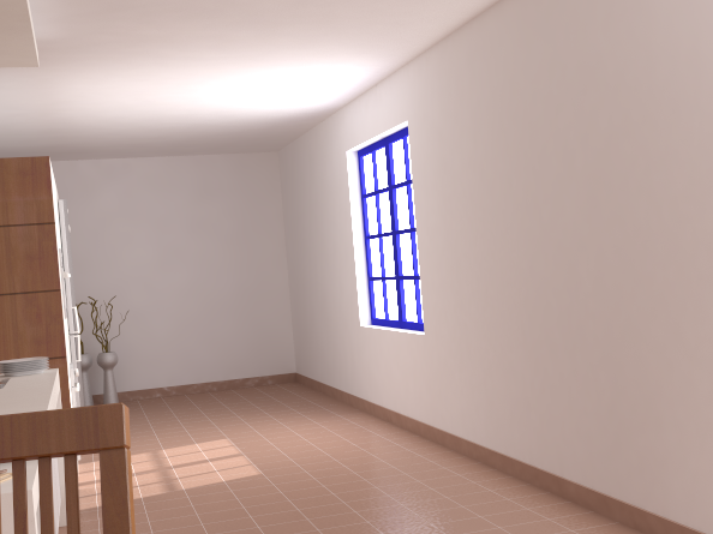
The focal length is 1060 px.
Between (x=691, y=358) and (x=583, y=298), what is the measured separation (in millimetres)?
896

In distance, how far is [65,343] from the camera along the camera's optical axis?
653 cm

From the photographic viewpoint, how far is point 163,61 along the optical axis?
6435mm

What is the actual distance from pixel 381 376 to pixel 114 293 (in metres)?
4.03

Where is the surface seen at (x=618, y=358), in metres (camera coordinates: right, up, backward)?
(1.12, -0.39, -4.45)

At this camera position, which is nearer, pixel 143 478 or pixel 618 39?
pixel 618 39

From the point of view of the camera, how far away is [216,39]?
5906mm

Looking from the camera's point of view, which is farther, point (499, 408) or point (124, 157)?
point (124, 157)

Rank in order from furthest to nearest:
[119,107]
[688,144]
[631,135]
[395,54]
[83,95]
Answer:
[119,107] → [83,95] → [395,54] → [631,135] → [688,144]

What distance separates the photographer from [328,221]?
377 inches

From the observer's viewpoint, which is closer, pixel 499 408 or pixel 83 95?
pixel 499 408

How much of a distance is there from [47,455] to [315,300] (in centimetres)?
905

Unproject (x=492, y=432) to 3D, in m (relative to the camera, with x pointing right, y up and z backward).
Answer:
(0.77, -0.94, -5.99)

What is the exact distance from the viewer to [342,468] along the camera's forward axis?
21.0 feet

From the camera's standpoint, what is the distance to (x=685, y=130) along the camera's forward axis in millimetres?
3818

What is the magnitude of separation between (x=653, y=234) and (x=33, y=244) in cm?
389

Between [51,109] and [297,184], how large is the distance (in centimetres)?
331

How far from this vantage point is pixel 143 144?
10246mm

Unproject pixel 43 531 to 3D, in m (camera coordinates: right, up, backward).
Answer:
(-0.38, -0.32, -1.34)

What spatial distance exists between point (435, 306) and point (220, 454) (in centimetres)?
183

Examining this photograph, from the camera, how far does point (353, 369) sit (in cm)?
909

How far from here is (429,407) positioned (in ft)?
23.3

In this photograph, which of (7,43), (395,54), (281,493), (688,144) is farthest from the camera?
(395,54)
